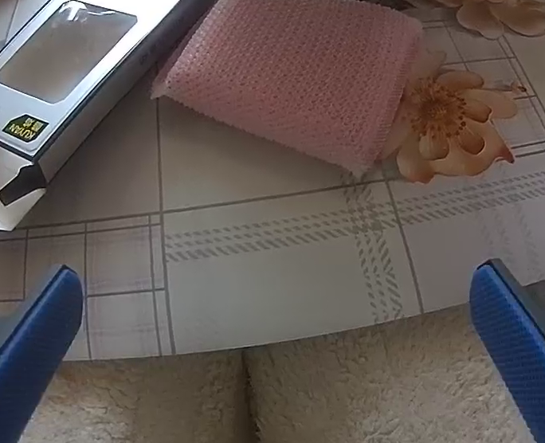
Q: Which is nearer to the camera, would you say: point (473, 54) or point (341, 84)?
(A) point (473, 54) (B) point (341, 84)
A: (B) point (341, 84)
Q: In this image, is point (231, 166) over 9 cm away from the camera?
(A) Yes (B) No
A: (A) Yes
Q: Which is farther from the spot the photo was taken from, point (110, 358) or point (214, 170)?
(A) point (110, 358) (B) point (214, 170)
A: (B) point (214, 170)
Q: Range to point (112, 144)?
(A) 21.9 cm (B) 40.8 cm
A: (A) 21.9 cm
Q: Compute the depth of point (299, 94) in camera coordinates.
(A) 20.1 cm (B) 11.5 cm
A: (A) 20.1 cm
Q: Say how far point (112, 144) is from point (110, 358).
(A) 9.8 cm (B) 5.4 cm (C) 2.9 cm (D) 18.1 cm
A: (A) 9.8 cm
